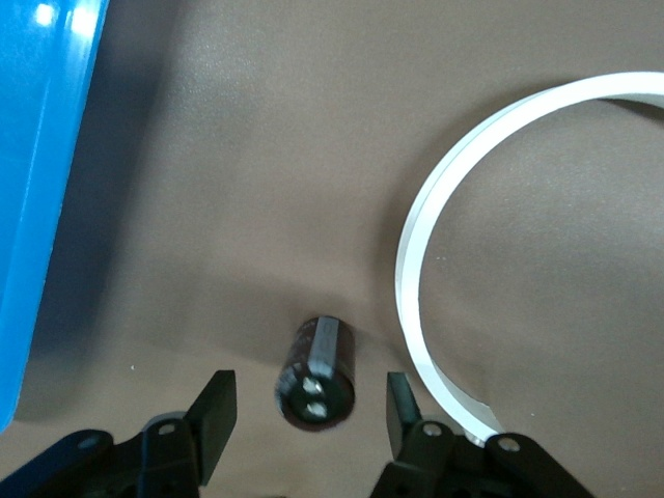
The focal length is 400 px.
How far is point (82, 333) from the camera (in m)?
0.192
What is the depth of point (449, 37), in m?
0.157
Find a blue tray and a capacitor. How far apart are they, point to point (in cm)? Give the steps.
Blue tray: at (49, 36), depth ≈ 15.9 cm
Capacitor: at (314, 393), depth ≈ 14.0 cm
Difference in the image plane ≈ 17.3 cm
Depth difference = 15.9 − 14.0 = 1.9 cm
Total distance = √(difference in the image plane² + depth difference²) = √(17.3² + 1.9²) = 17.4 cm
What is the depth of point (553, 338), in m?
0.187
